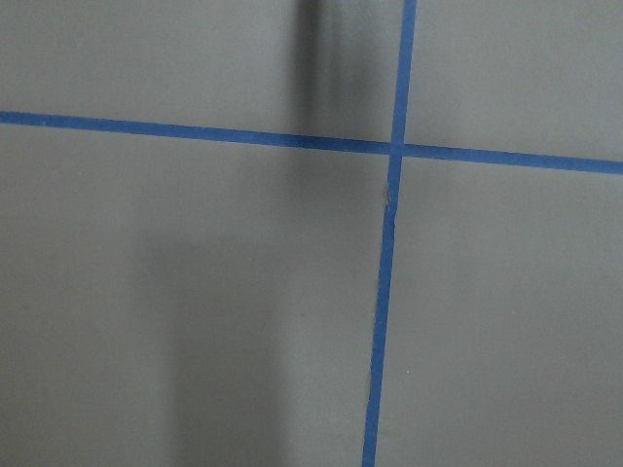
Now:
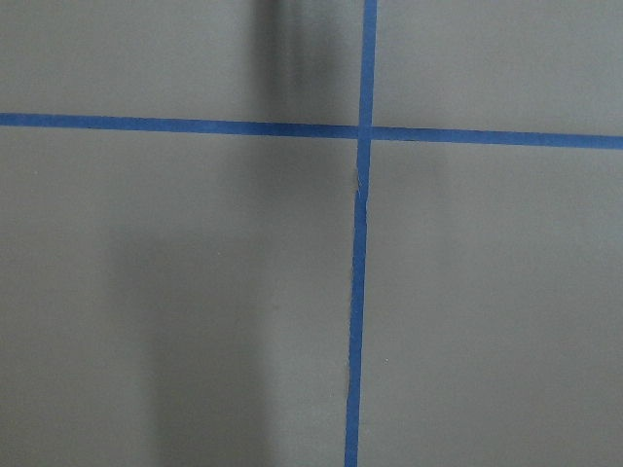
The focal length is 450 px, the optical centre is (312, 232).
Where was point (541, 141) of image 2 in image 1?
[570, 165]
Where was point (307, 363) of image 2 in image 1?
[329, 370]
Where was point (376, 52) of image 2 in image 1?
[411, 72]
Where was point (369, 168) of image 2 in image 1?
[399, 184]
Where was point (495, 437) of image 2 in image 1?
[511, 454]
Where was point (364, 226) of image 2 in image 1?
[392, 239]
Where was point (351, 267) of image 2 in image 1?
[377, 278]
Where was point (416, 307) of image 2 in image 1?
[438, 322]
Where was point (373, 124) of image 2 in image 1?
[405, 141]
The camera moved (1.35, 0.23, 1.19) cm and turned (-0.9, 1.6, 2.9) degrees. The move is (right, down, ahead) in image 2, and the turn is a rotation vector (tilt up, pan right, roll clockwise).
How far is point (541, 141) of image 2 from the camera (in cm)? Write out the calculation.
Same point in image 1: (570, 165)
Lens distortion: small
Corrected for the turn = (570, 165) rotated by (0.9, -1.6, -2.9) degrees = (550, 146)
Parallax in x = 550 - 541 = 9 px, too small to triangulate
Depth by eye: about 35.7 cm
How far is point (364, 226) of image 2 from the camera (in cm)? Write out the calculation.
Same point in image 1: (392, 239)
Lens distortion: small
Corrected for the turn = (392, 239) rotated by (0.9, -1.6, -2.9) degrees = (379, 228)
Parallax in x = 379 - 364 = 15 px
Pixels from centre = 379 - 312 = 67 px
Depth = (focal length * move right - pixels from centre * move ahead) / parallax = (450 * 1.35 - 67 * 1.19) / 15 = (607.5 - 79.73) / 15 = 527.77 / 15 = 35.2 cm
